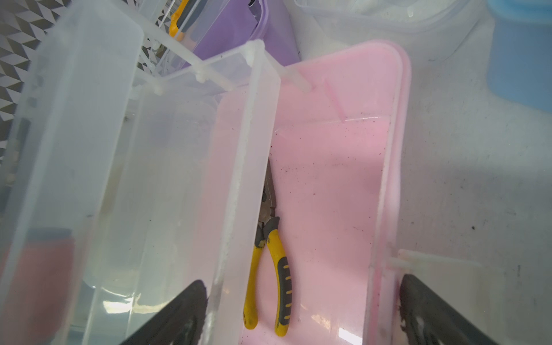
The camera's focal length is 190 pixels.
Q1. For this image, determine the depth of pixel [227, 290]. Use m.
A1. roughly 0.093 m

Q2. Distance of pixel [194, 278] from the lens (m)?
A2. roughly 0.161 m

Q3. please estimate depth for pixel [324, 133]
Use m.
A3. roughly 0.202 m

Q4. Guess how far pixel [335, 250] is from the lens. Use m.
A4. roughly 0.171 m

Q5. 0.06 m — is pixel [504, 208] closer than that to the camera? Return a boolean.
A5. false

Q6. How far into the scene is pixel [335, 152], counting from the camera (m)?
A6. roughly 0.190 m

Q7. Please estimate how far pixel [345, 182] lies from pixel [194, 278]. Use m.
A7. roughly 0.153 m

